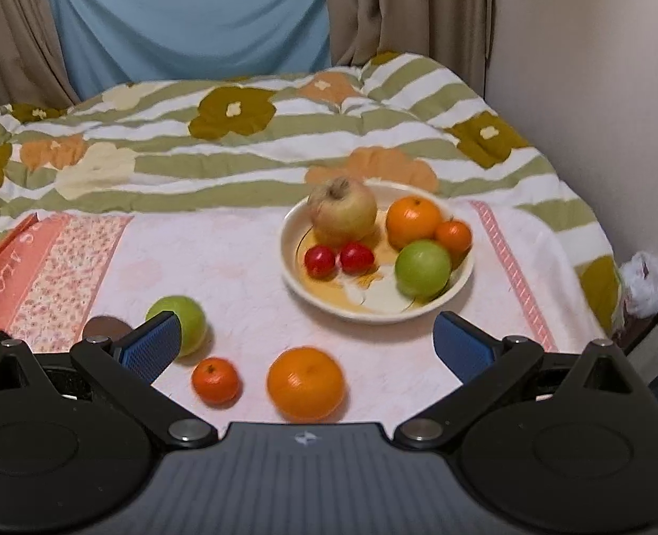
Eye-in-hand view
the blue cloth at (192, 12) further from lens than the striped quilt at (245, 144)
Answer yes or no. yes
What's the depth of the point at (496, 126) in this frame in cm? 92.4 centimeters
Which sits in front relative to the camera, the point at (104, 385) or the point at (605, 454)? the point at (605, 454)
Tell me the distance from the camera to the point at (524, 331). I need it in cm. 34.4 centimeters
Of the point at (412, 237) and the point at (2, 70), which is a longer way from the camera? the point at (2, 70)
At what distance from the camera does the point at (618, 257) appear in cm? 85.8 centimeters
